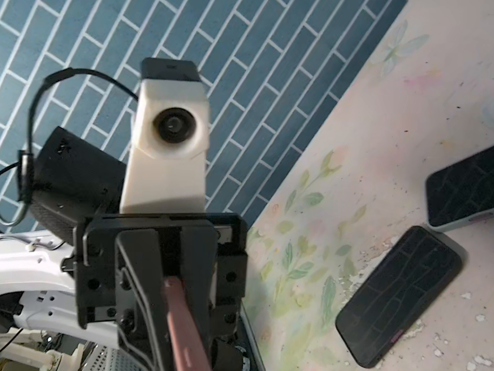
Input: Can u tell how long the phone near (421, 265) is
Round it.
Output: Approximately 15 centimeters
Input: Tell me how wide the phone near (421, 265) is. Round it.
Output: Approximately 7 centimeters
Input: What's the distance to the phone near (421, 265) from the camera position? Round it.
Output: Approximately 39 centimeters
